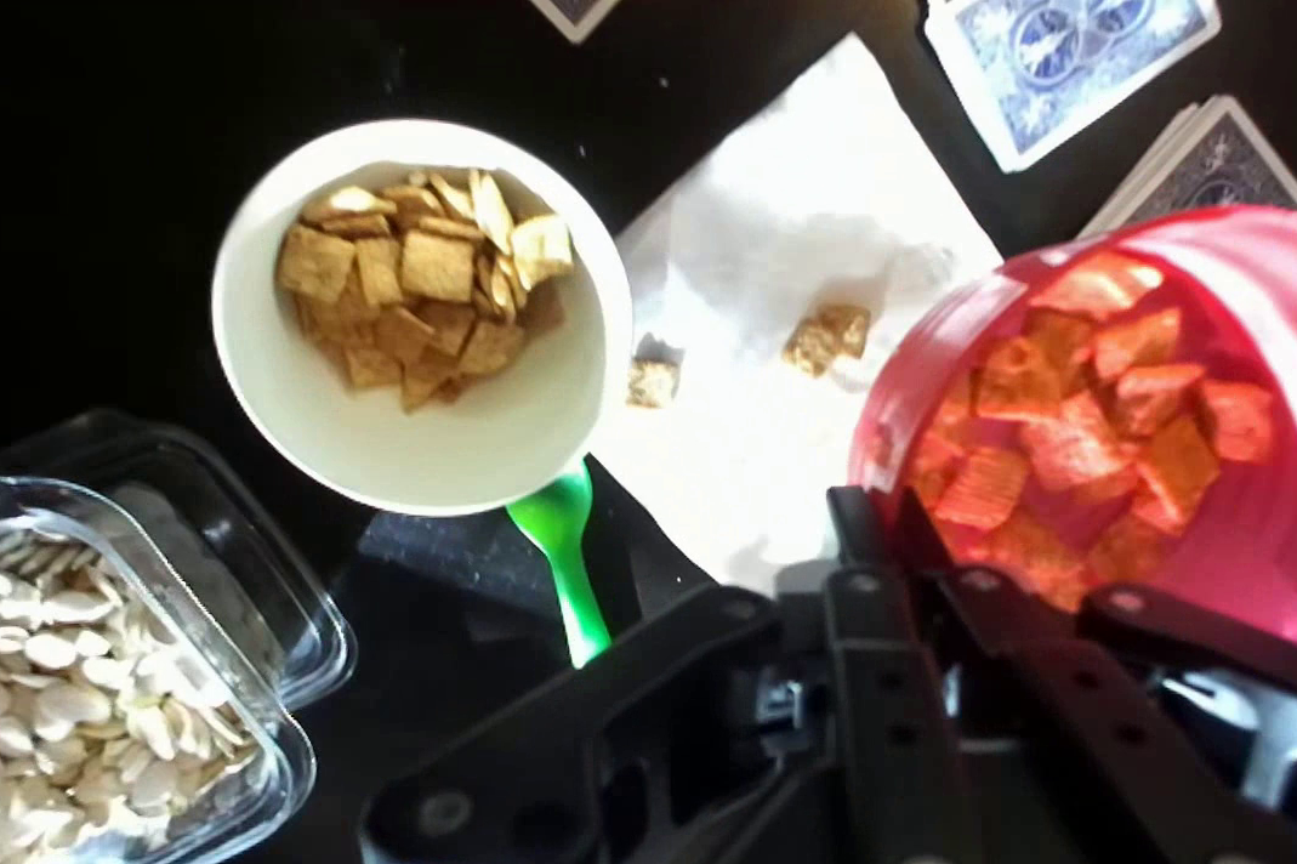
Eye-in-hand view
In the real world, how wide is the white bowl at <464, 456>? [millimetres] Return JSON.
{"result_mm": 116}

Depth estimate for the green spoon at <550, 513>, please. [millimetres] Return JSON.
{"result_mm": 340}

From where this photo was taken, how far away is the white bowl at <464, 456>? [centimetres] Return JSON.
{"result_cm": 29}

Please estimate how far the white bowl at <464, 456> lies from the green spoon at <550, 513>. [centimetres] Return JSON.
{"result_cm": 6}

